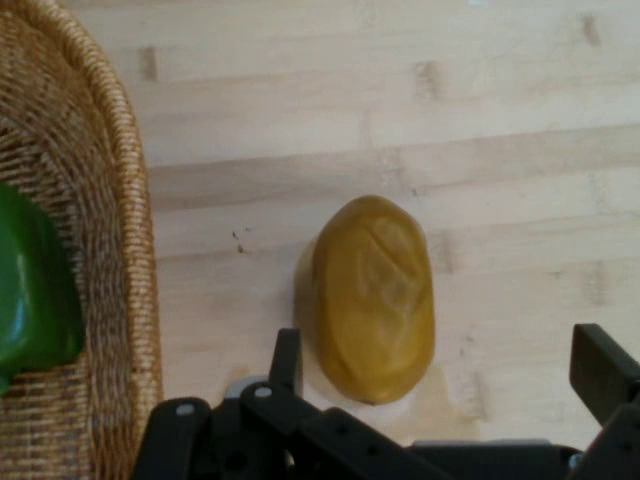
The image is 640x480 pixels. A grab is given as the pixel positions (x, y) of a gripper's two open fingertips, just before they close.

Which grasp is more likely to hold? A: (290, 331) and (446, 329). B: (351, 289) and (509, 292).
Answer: A

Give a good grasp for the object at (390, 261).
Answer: [[286, 302], [445, 297]]

